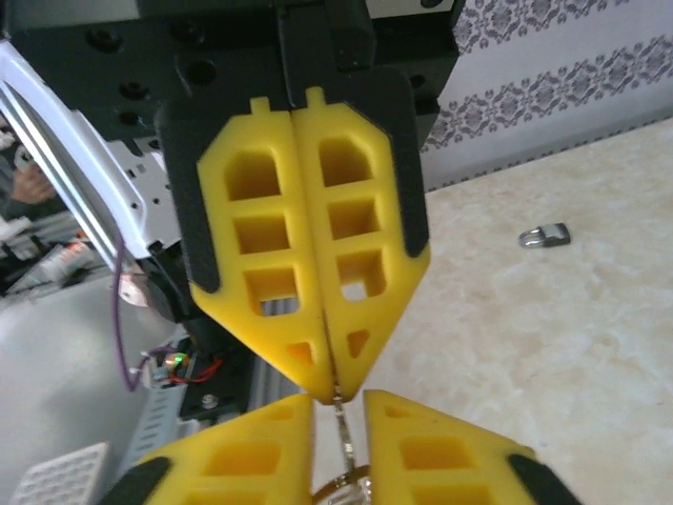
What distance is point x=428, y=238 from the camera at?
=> 87 millimeters from the camera.
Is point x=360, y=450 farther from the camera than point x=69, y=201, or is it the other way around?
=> That's point x=69, y=201.
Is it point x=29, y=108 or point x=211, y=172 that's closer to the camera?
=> It's point x=211, y=172.
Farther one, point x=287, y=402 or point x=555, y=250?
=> point x=555, y=250
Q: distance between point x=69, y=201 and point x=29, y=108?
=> 90 millimeters
